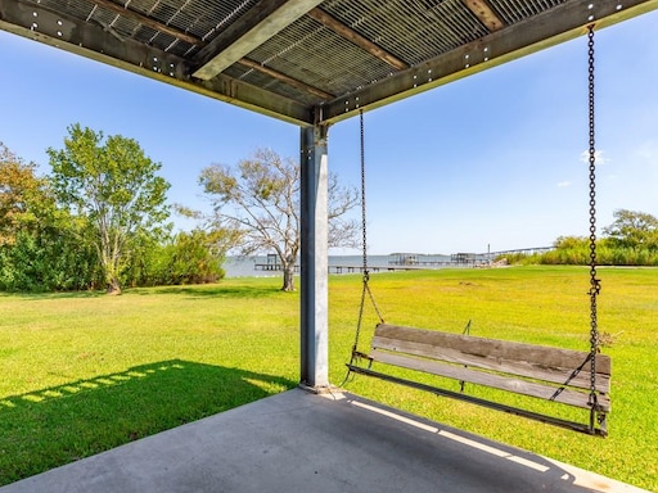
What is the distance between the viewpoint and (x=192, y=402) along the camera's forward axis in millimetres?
3088

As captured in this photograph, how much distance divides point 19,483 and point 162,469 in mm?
762

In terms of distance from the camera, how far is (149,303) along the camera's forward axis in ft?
31.8

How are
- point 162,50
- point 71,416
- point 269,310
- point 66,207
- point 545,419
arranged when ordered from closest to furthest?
1. point 545,419
2. point 162,50
3. point 71,416
4. point 269,310
5. point 66,207

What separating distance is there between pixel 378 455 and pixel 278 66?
2820mm

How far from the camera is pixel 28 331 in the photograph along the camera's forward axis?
5894 mm

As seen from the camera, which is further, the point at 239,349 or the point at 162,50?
the point at 239,349

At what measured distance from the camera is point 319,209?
330 cm

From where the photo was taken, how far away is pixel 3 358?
435 centimetres

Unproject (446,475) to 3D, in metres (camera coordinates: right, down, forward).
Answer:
(0.67, 1.33, 2.01)

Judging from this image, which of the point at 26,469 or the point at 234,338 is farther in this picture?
the point at 234,338

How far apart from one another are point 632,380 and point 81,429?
551cm

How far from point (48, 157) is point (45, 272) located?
4.39 metres

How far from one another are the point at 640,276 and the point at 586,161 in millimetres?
14940

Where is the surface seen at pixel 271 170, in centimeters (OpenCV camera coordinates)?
(-213, -275, 1245)

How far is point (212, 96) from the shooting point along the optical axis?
2630mm

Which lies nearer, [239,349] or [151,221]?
[239,349]

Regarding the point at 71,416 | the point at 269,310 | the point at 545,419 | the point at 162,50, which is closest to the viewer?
the point at 545,419

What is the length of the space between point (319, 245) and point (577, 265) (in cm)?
2041

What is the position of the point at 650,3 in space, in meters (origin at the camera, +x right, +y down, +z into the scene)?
(1.49, -1.13, 1.76)

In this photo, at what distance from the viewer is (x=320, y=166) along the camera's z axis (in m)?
3.33

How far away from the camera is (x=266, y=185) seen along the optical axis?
12.3 m

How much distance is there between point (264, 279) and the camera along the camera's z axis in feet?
64.8
